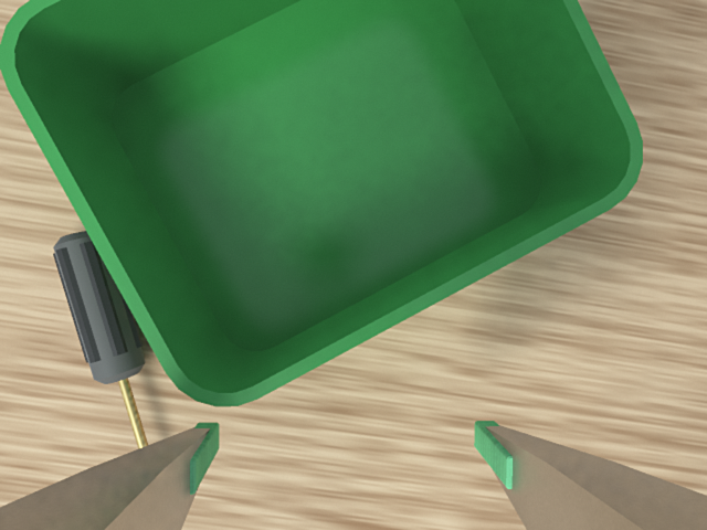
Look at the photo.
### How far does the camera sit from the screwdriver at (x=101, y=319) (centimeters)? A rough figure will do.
18 cm

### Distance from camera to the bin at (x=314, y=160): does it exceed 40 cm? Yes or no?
no

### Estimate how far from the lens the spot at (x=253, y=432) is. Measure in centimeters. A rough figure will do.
20 cm

